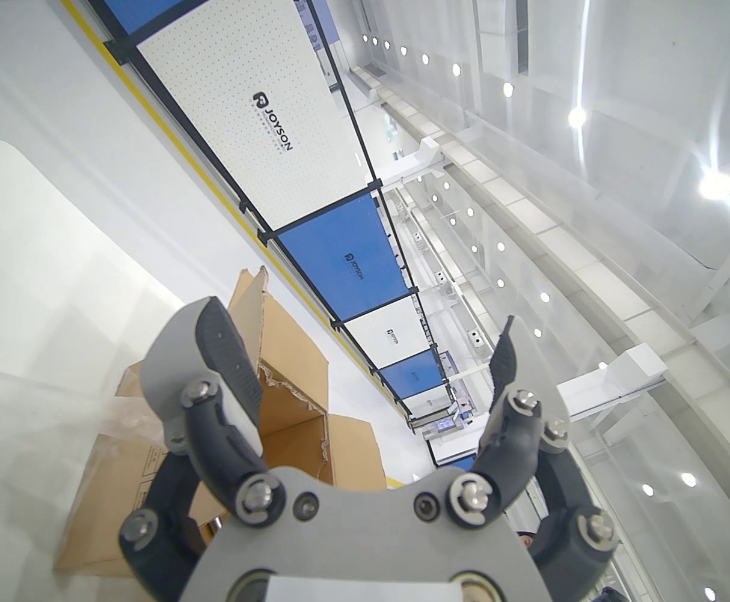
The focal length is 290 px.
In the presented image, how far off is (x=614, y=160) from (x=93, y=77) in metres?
6.396

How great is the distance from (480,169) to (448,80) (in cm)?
243.0

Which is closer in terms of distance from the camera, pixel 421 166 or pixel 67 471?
pixel 67 471

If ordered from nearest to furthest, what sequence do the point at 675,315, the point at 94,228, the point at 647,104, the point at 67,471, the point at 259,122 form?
the point at 67,471, the point at 94,228, the point at 259,122, the point at 647,104, the point at 675,315

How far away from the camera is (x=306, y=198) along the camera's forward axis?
2.422 m

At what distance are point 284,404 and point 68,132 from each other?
5.093 feet

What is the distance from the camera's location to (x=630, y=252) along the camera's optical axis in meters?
4.837

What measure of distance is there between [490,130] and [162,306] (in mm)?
8062

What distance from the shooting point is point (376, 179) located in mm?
2422

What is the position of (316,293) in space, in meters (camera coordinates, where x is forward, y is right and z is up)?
(3.195, -0.532, 0.083)

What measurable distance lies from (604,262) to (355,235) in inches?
205.61

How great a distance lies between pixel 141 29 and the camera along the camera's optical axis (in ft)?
4.989

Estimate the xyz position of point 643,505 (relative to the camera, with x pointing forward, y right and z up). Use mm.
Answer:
(4976, 5495, -4052)

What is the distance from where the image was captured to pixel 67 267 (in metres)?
0.365

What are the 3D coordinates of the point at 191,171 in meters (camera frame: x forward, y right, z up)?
(1.920, -1.181, 0.882)

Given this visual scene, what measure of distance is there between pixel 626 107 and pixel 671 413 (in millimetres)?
4889

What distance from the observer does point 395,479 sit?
352.3 centimetres

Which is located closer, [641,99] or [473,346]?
[641,99]

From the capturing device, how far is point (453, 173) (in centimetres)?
807.9

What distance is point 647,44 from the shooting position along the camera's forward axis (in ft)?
9.919

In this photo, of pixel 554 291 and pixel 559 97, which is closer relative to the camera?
pixel 559 97

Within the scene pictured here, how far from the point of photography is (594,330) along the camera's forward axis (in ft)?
17.399

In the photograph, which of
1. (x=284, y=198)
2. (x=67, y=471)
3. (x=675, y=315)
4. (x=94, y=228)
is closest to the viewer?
(x=67, y=471)
